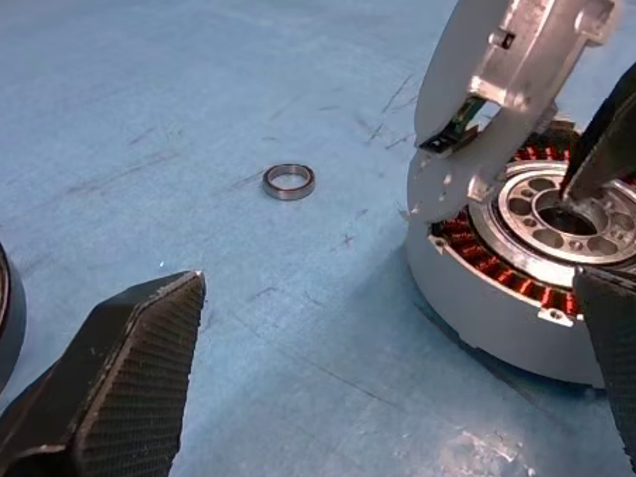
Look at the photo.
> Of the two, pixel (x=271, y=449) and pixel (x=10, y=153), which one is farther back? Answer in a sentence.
It would be pixel (x=10, y=153).
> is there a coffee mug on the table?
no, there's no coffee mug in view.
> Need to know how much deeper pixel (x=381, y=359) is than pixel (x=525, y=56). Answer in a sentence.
It's 1.6 inches deeper.
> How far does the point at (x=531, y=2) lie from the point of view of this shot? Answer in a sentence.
The camera is 4.3 inches from the point at (x=531, y=2).
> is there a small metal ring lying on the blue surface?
yes, a small metal ring is lying on it.
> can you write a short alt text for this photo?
black gripper fingers over a scuffed blue surface, with a small metal ring and a round grey device showing copper-red windings.
